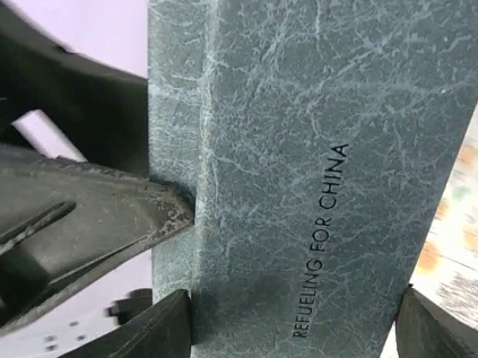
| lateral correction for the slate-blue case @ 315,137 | 0.006m to the right |
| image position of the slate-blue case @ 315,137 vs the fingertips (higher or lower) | higher |
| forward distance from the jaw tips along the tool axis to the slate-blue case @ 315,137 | 0.007m |
